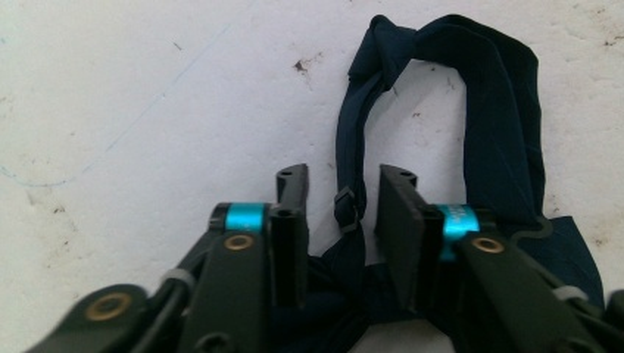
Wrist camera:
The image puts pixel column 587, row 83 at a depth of 0.12 metres.
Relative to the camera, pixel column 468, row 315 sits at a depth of 0.06 metres.
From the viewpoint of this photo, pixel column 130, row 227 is 0.13 metres away.
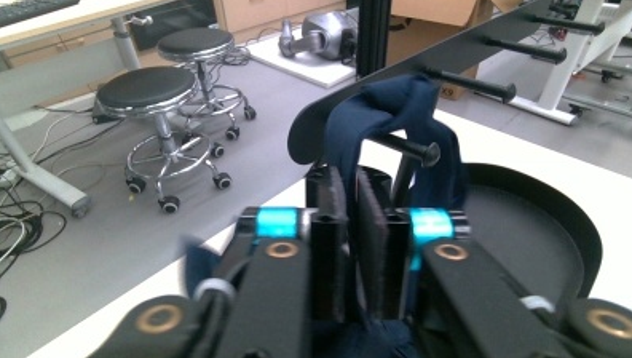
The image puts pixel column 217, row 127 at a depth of 1.74 metres.
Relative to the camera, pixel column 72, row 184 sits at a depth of 1.44 metres.
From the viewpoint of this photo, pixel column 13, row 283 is 1.08 metres away.
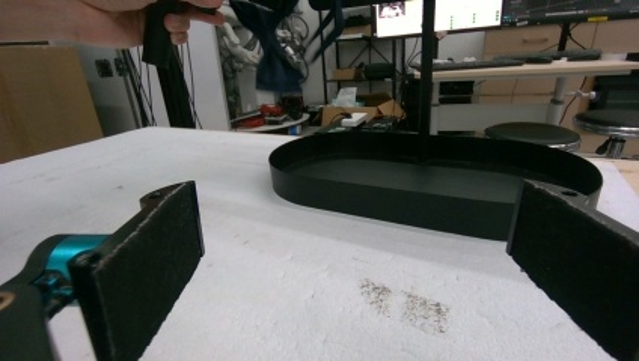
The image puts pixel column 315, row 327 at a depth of 0.17 metres.
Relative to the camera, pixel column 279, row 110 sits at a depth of 2.58 metres.
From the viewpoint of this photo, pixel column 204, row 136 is 0.60 metres away.
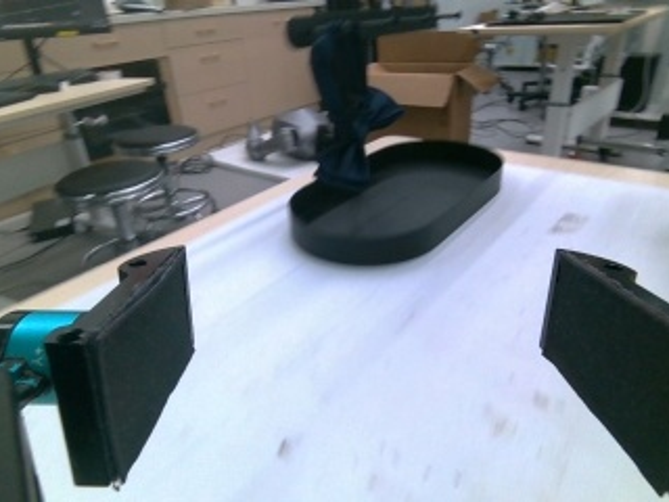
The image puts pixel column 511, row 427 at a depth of 0.24 metres.
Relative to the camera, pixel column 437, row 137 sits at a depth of 2.07 metres.
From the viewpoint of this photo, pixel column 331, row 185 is 0.50 metres away.
